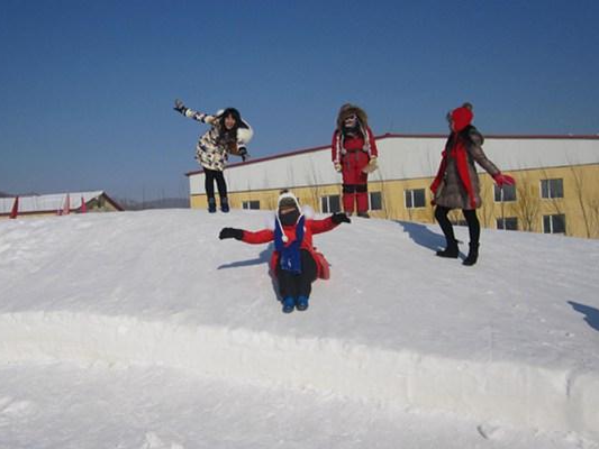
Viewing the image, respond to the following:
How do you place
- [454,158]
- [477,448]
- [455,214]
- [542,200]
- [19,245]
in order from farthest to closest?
[542,200]
[455,214]
[19,245]
[454,158]
[477,448]

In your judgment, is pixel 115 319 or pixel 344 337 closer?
pixel 344 337

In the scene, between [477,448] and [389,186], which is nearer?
[477,448]

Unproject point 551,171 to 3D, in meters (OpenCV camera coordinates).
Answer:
(10.29, -2.18, 19.72)

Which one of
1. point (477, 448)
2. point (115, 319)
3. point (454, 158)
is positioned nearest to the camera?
point (477, 448)

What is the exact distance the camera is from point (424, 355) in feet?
10.4

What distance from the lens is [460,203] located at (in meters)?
5.13

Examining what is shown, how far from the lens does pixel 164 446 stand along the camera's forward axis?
282cm

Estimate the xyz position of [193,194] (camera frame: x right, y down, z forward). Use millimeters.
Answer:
(-5789, -1633, 26057)

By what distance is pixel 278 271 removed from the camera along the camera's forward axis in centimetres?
424

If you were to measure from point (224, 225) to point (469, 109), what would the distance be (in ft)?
11.2

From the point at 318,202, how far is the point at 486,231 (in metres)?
13.1

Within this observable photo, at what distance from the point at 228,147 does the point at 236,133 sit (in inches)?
11.5

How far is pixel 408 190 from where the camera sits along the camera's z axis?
856 inches

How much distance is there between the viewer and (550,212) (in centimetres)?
1957

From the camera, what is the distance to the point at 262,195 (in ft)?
77.7

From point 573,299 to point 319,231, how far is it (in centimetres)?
233

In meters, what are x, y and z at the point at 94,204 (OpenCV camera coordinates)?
(-16.08, -1.55, 37.25)

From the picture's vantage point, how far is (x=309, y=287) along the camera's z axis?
419 centimetres

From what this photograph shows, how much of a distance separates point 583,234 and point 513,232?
14020 mm

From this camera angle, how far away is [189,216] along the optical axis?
7.14 meters

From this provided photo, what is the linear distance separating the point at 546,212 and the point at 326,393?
1911 cm
